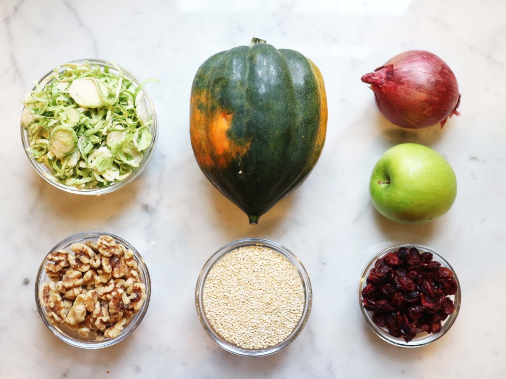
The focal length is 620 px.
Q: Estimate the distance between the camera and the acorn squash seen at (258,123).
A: approximately 49.9 cm
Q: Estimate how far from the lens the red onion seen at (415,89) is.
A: approximately 53.5 cm
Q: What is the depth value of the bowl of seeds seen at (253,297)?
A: approximately 54.6 cm
